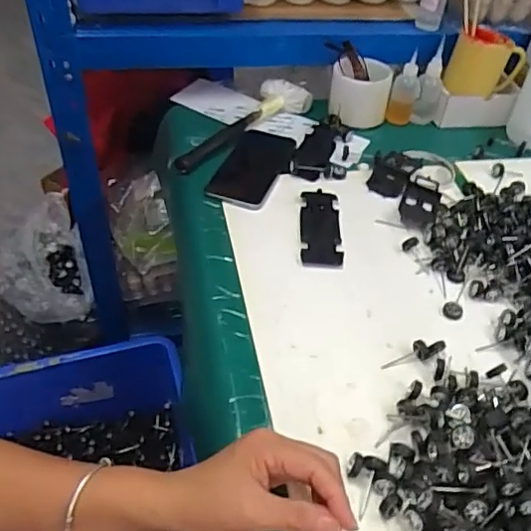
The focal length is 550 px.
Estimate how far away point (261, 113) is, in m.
0.767
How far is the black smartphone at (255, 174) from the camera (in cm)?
73.3
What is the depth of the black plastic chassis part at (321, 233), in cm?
65.7
